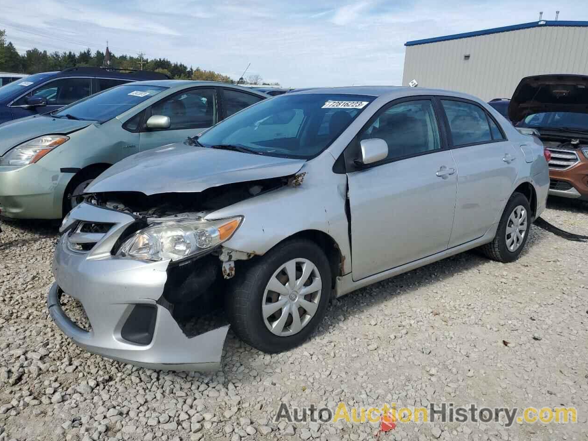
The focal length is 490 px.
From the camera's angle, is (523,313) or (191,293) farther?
(523,313)

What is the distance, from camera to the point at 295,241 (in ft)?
9.56

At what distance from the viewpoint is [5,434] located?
2.28 m

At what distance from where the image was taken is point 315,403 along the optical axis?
8.68ft

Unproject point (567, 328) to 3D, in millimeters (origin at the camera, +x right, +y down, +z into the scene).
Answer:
(2032, 800, 3605)

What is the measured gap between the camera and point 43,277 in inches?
159

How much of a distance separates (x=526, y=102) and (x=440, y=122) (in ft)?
14.8

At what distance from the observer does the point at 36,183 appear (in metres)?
4.68

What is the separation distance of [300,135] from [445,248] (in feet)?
5.21

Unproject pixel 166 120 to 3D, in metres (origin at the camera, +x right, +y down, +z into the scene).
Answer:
(-1.32, -1.03, 5.03)

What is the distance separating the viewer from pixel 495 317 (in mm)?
3719

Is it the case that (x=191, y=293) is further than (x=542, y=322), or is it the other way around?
(x=542, y=322)

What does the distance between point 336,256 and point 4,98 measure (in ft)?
20.8

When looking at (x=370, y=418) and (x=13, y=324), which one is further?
(x=13, y=324)

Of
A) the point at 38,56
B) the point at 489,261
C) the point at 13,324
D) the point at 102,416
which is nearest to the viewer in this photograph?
the point at 102,416

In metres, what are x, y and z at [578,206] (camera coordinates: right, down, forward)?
(4.66, -0.24, 7.94)

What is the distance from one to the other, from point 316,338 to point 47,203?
312 cm

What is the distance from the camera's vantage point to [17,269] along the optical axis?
13.7 feet

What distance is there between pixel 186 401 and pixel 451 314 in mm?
2128

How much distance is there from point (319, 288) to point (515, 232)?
270 cm

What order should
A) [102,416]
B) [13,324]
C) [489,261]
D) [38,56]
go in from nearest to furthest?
[102,416] → [13,324] → [489,261] → [38,56]

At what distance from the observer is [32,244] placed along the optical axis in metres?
4.76

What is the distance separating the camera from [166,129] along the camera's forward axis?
5.52m
